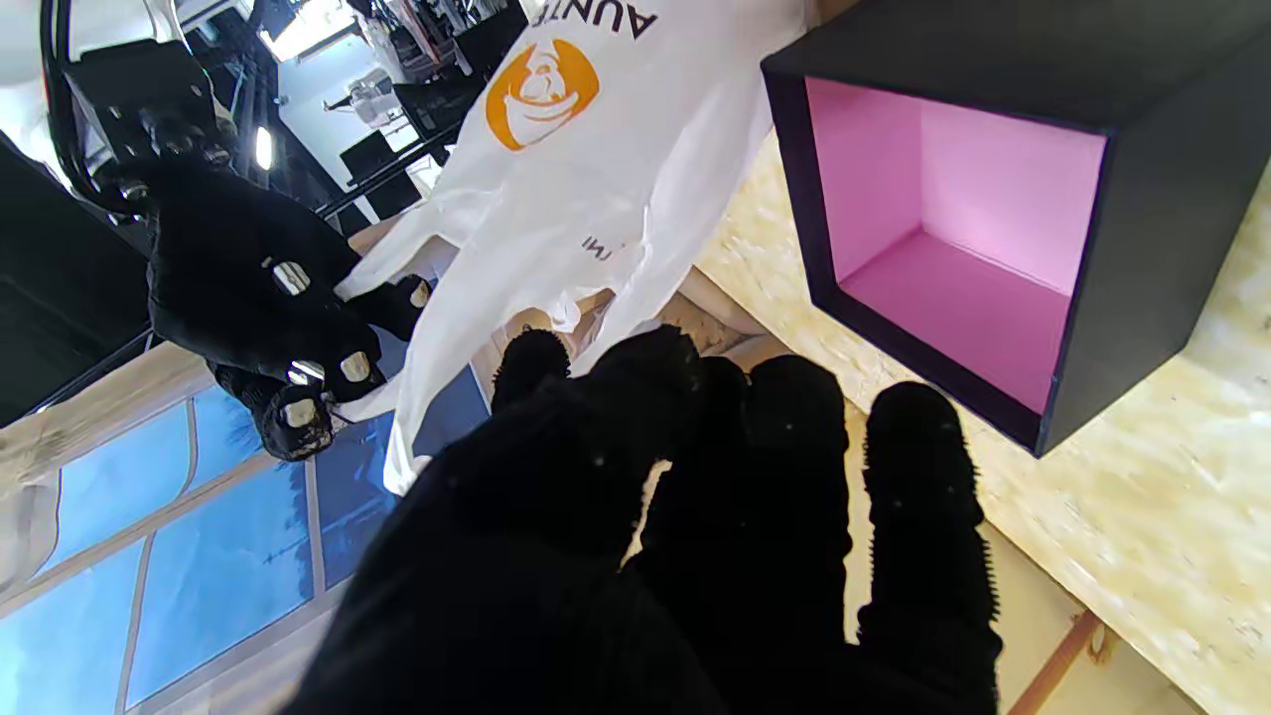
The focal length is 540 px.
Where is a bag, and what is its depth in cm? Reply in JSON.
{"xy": [597, 179], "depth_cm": 22.4}
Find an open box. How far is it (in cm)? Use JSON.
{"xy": [954, 257], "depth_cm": 27.1}
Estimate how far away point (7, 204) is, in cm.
279.2
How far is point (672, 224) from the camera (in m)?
0.230
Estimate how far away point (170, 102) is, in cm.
21.8
